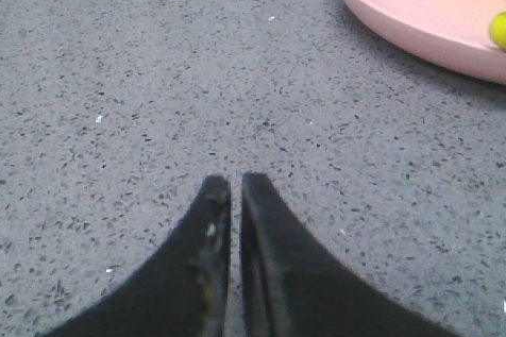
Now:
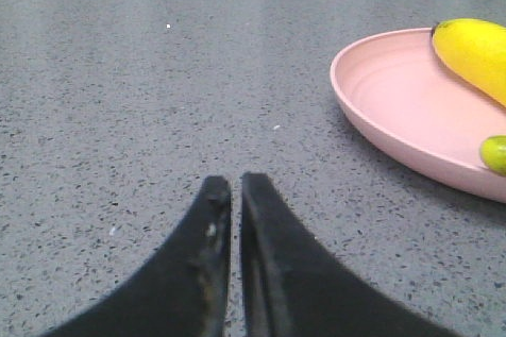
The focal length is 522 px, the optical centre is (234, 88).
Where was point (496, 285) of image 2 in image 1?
[498, 165]
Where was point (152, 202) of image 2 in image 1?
[140, 91]
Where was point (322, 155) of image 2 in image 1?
[319, 45]
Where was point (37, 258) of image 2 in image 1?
[20, 145]
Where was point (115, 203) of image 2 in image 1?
[101, 92]
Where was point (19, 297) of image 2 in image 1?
[2, 181]
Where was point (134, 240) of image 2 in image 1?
[122, 127]
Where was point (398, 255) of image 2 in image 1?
[396, 138]
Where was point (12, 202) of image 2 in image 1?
out of view
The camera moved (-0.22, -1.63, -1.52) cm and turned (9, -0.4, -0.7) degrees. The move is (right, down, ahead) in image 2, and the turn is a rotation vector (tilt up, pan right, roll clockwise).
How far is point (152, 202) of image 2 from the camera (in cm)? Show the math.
In image 1: (140, 91)
Lens distortion: small
Without the rotation = (140, 91) rotated by (-9, 0.4, 0.7) degrees = (142, 173)
Shift in y = 173 − 202 = -29 px
Pixels from centre = 173 − 88 = 85 px
Depth = (focal length × move down − pixels from centre × move ahead) ÷ shift = (522 × (-1.63) − 85 × (-1.52)) ÷ (-29) = (-850.86 − (-129.2)) ÷ (-29) = -721.66 ÷ (-29) = 24.9 cm
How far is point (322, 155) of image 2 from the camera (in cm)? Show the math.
In image 1: (319, 45)
Lens distortion: small
Without the rotation = (319, 45) rotated by (-9, 0.4, 0.7) degrees = (323, 128)
Shift in y = 128 − 155 = -27 px
Pixels from centre = 128 − 88 = 40 px
Depth = (focal length × move down − pixels from centre × move ahead) ÷ shift = (522 × (-1.63) − 40 × (-1.52)) ÷ (-27) = (-850.86 − (-60.8)) ÷ (-27) = -790.06 ÷ (-27) = 29.3 cm
